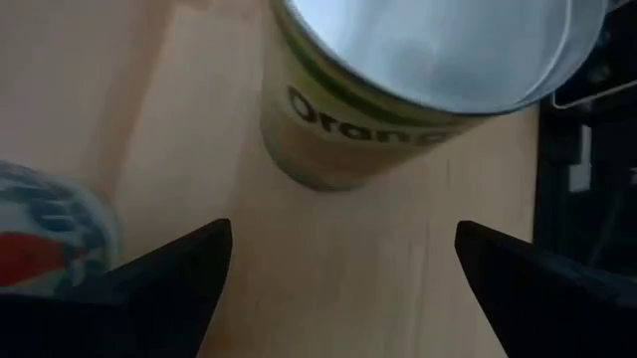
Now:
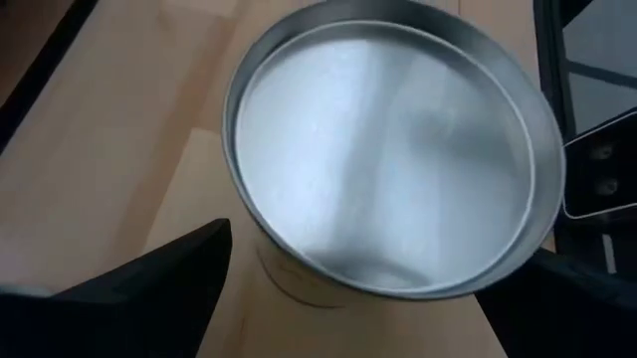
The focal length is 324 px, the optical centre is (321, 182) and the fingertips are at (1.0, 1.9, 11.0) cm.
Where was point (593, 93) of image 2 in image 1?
out of view
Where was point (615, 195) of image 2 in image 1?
[606, 81]
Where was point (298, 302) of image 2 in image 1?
[301, 185]
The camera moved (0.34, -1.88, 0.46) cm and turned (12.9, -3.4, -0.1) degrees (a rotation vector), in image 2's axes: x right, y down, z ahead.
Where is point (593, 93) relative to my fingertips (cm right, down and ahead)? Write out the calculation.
In image 1: out of view, so can't triangulate
Depth ≈ 20.6 cm
Right of the camera ≈ 17.6 cm
Down from the camera ≈ -5.7 cm
Offset = (right, down, depth) - fingertips = (17.6, -5.7, 20.6) - (1.0, 1.9, 11.0) = (16.6, -7.6, 9.6) cm
Between the fingers? no
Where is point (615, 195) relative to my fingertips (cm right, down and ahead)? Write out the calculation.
In image 1: (606, 81)
Lens distortion: small
With the camera's turn undone = (606, 81) rotated by (-12.9, 3.4, 0.1) degrees = (628, 154)
Parallax in y = 154 - 195 = -41 px
Pixels from centre = 154 - 182 = -28 px
Depth = (focal length * move down - pixels from centre * move ahead) / parallax = (324 * (-1.88) - (-28) * 0.46) / (-41) = (-609.12 - (-12.88)) / (-41) = -596.24 / (-41) = 14.5 cm
Right of the camera ≈ 13.4 cm
Down from the camera ≈ 0.6 cm
Offset = (right, down, depth) - fingertips = (13.4, 0.6, 14.5) - (1.0, 1.9, 11.0) = (12.4, -1.3, 3.5) cm
Between the fingers? no
